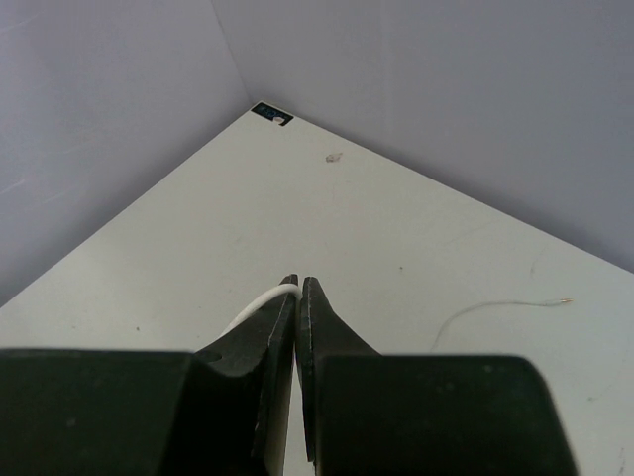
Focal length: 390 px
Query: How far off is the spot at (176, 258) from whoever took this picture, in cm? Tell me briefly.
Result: The estimated depth of the spot at (176, 258) from the camera is 66 centimeters.
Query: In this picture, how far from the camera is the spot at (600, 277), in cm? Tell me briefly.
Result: From where the picture was taken, the spot at (600, 277) is about 50 centimeters away.
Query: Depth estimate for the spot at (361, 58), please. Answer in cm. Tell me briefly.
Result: Looking through the camera, the spot at (361, 58) is about 58 centimeters away.
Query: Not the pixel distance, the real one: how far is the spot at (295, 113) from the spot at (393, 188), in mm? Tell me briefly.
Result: The distance of the spot at (295, 113) from the spot at (393, 188) is about 303 millimeters.
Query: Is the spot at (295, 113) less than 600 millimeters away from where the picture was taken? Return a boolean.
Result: false
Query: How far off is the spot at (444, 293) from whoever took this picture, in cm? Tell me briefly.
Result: The depth of the spot at (444, 293) is 53 centimeters.
